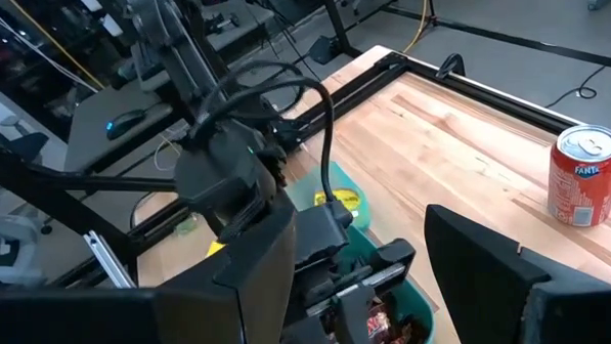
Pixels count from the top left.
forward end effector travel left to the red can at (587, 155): 22.9 cm
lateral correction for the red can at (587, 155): right
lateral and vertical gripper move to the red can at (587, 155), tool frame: 25.4 cm right and 5.8 cm down
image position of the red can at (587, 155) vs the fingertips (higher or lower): higher
